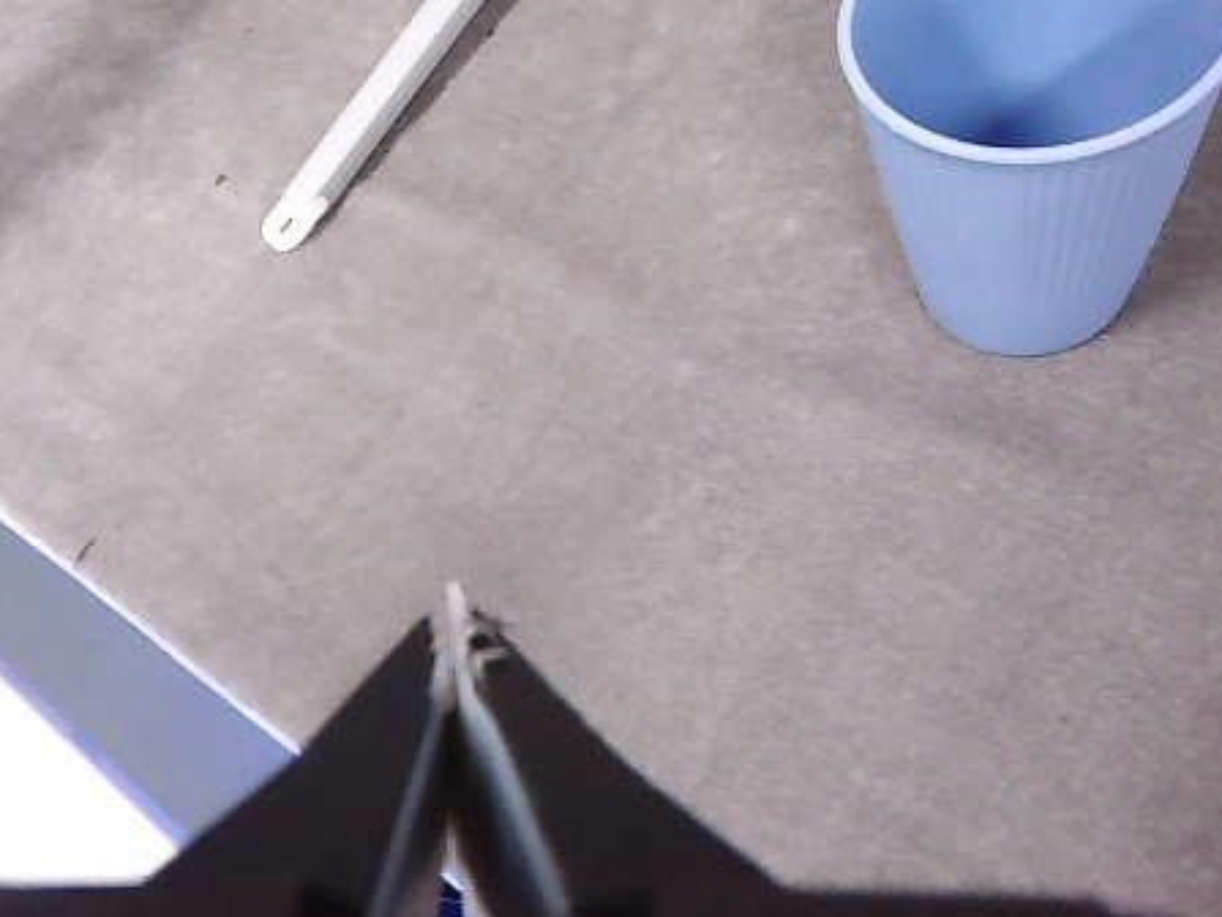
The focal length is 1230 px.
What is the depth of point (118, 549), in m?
0.43
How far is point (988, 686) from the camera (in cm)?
31.0
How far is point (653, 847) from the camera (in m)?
0.09
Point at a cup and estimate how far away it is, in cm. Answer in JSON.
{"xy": [1048, 25], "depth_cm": 31.0}
